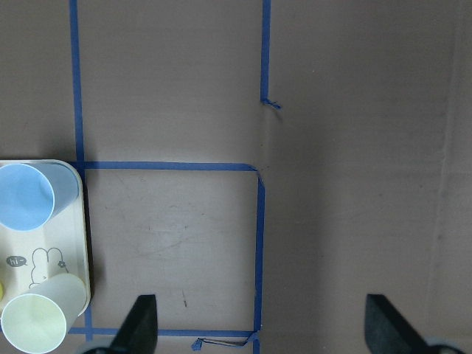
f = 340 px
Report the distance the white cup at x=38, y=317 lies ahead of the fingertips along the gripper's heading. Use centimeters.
27.1 cm.
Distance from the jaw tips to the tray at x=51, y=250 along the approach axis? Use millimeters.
Approx. 302 mm.
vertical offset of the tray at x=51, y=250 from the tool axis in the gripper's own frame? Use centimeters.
You'd move 7.7 cm down.
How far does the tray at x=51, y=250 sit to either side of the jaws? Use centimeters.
For the tray at x=51, y=250: 27.1 cm left.
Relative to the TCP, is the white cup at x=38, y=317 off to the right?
No.
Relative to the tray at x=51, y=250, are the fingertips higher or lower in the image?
The fingertips are lower in the image.
